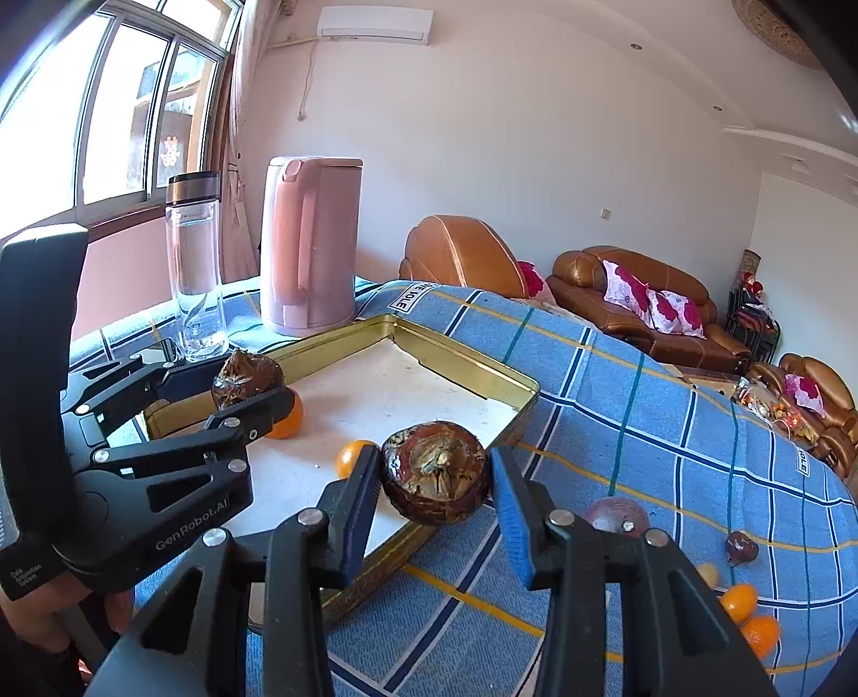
Suppose the smooth orange near (284, 431) leans over sideways onto the dark brown fruit near (436, 475). Which side of the smooth orange near (284, 431) should be propped, right or left, camera's view? Answer: right
If the smooth orange near (284, 431) tows the dark brown fruit near (436, 475) behind it, which way is the pair heading in the image, left or right? Answer: left
Switching sharp focus from the smooth orange near (284, 431) to the dark brown fruit near (436, 475), should the focus distance move nearer or farther? Answer: nearer
